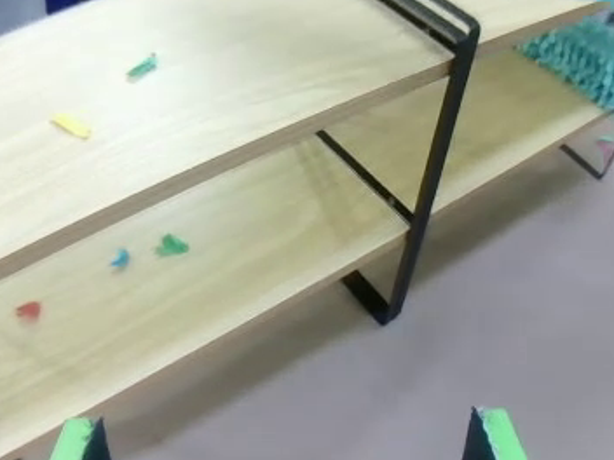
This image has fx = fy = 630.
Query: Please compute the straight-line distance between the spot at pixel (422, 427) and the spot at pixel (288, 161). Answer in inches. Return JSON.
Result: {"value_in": 11.4}
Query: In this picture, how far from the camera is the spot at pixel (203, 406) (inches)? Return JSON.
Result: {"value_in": 23.4}
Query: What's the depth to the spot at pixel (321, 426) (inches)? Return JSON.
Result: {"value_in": 23.2}
